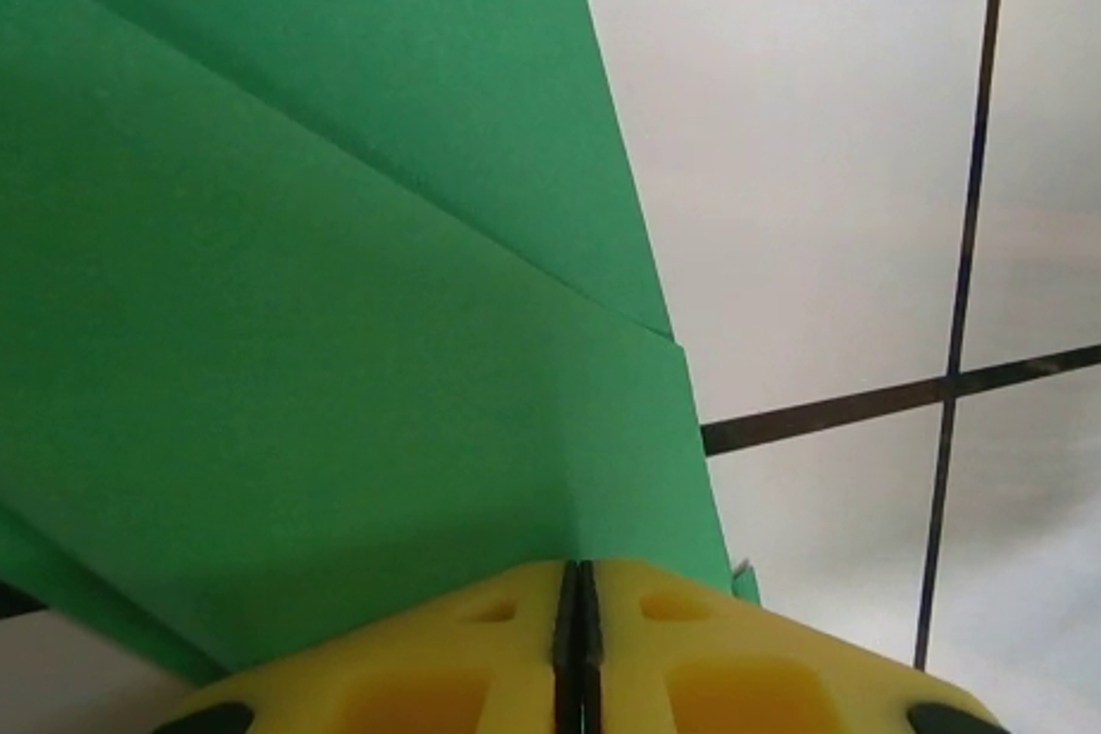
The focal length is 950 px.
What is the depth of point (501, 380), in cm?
8.5
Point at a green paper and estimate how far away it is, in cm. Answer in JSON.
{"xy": [287, 401], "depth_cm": 7.2}
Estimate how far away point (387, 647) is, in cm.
7.2
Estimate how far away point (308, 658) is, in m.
0.070
